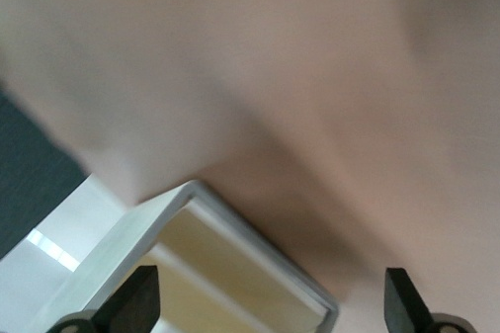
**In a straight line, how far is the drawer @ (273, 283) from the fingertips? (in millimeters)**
That's about 413 mm.

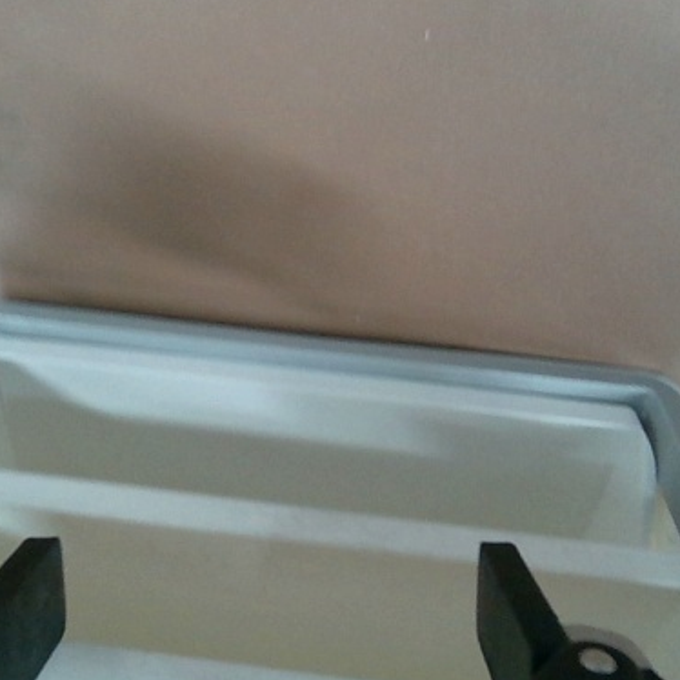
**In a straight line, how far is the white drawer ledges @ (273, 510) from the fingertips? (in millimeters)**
That's about 46 mm.

